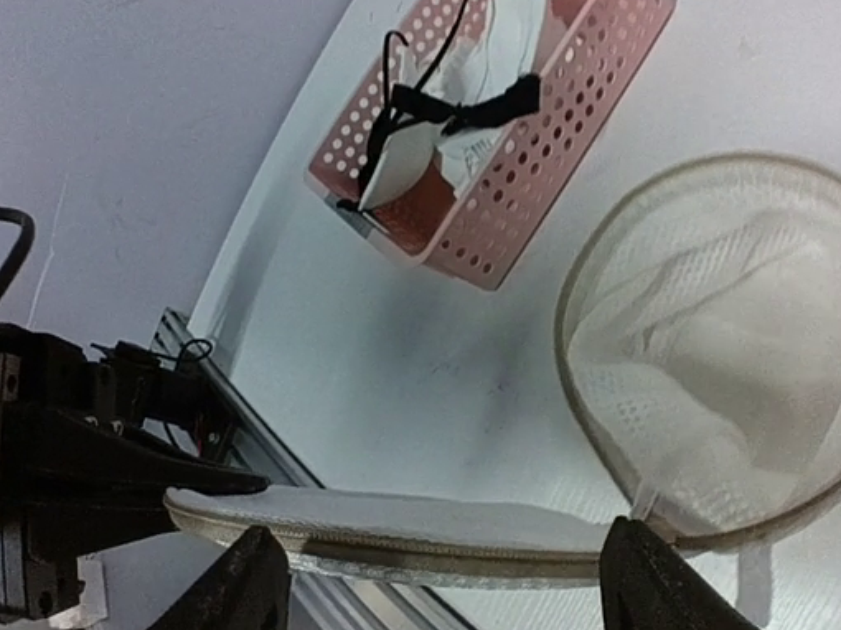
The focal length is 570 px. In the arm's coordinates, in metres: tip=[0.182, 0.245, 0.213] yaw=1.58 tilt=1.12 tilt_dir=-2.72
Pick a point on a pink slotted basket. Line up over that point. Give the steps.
Pink slotted basket: at (610, 4)
Where the gripper would land: (574, 550)
Gap right in the picture ≈ 0.024 m
Gap up in the picture ≈ 0.321 m
Picture right, in the arm's axes = (cos(yaw), sin(yaw)) = (cos(1.58), sin(1.58)) = (-0.009, 1.000)
Picture up, in the arm's axes = (-sin(yaw), cos(yaw)) = (-1.000, -0.009)
Move = gap right × picture right + gap up × picture up = 0.024 × (-0.009, 1.000) + 0.321 × (-1.000, -0.009) = (-0.321, 0.021) m
Goal = tip + move = (0.182, 0.245) + (-0.321, 0.021) = (-0.139, 0.266) m
Length of the move = √((-0.321)² + 0.021²) = 0.322 m
Lined up already (within 0.02 m)? 0.322 ≥ 0.02, so no
